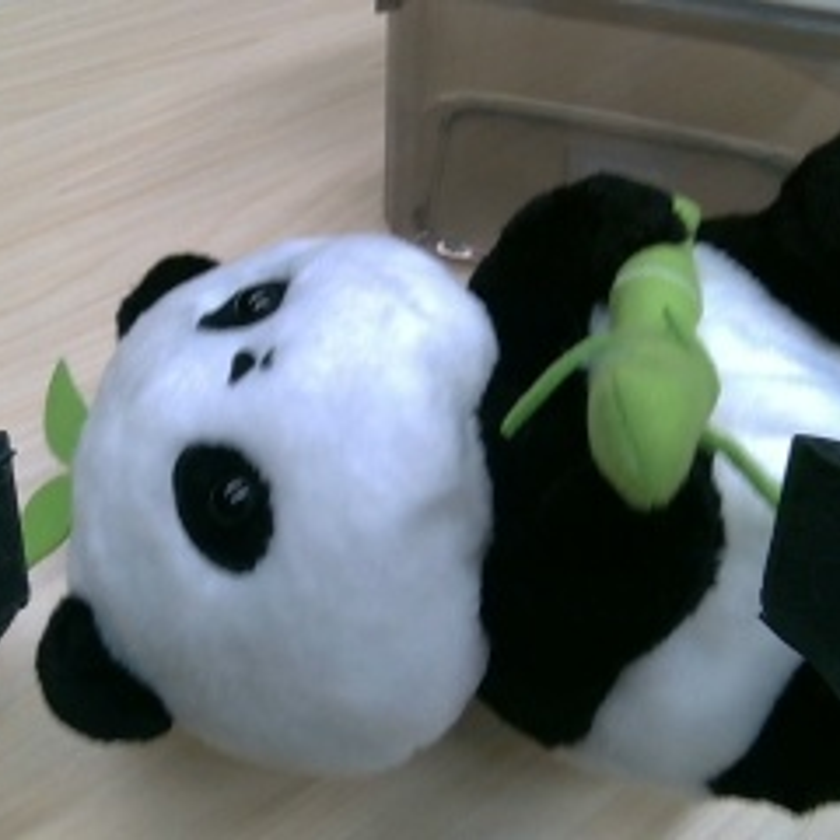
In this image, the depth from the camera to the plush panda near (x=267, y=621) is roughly six inches.
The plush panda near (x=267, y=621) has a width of four inches.
